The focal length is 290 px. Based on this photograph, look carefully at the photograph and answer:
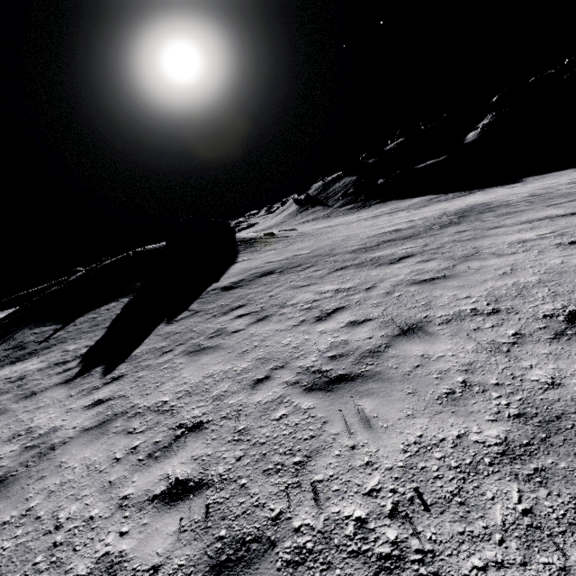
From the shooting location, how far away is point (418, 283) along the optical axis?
7.04m

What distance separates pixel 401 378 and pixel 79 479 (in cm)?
472

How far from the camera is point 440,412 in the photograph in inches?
127

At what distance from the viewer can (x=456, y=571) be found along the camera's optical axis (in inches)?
76.9

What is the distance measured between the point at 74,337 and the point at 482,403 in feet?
50.5

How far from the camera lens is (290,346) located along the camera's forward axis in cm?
591

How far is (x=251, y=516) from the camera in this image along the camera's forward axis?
2.77 m

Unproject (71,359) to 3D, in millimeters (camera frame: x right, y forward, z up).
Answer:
(-7610, 10125, -2515)

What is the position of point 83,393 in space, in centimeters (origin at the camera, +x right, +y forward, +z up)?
(-500, 703, -258)

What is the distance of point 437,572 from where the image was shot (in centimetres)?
198

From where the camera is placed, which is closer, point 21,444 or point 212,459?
point 212,459

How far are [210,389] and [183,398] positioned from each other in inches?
20.5

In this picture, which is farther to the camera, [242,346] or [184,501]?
[242,346]

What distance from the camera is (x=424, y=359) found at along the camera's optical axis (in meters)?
4.21

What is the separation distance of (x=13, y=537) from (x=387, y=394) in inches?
190

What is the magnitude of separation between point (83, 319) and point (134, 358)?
9.99m

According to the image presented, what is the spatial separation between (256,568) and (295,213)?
2887 inches

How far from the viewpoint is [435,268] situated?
25.6 ft

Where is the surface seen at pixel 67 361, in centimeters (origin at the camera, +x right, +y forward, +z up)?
(-774, 1009, -257)

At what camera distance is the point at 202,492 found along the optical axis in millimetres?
3193

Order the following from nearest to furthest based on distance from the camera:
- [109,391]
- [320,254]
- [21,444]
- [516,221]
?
[21,444], [109,391], [516,221], [320,254]

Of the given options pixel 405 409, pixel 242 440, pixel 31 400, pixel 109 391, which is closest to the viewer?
pixel 405 409

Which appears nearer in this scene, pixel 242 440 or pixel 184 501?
pixel 184 501
